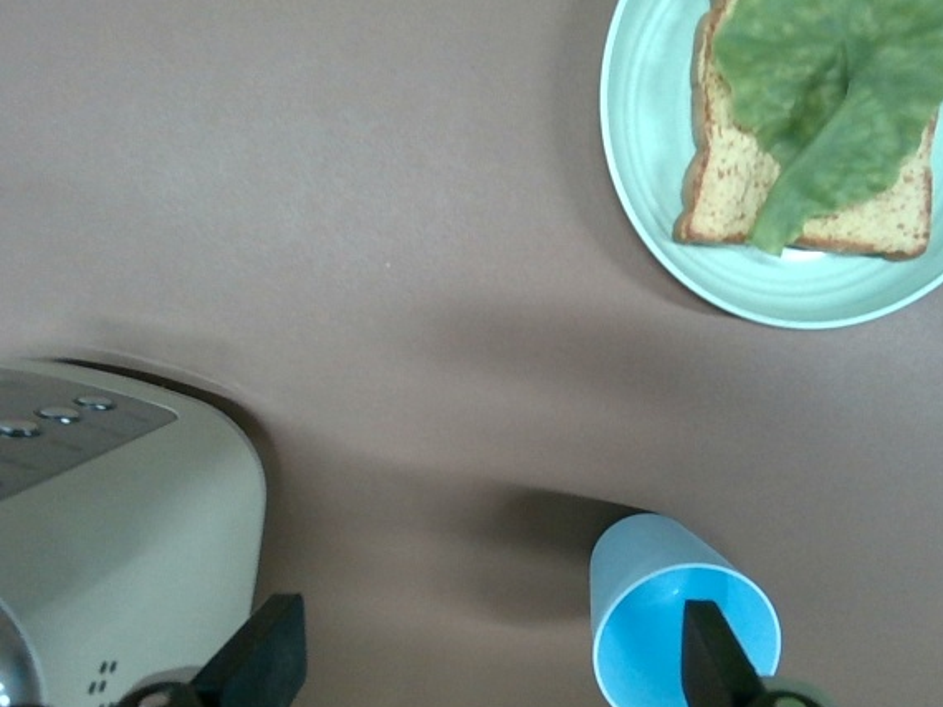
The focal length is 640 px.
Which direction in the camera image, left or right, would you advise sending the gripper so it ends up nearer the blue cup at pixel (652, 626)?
right
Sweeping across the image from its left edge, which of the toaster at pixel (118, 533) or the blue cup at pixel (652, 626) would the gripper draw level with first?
the toaster
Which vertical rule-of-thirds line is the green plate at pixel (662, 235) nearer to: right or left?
right
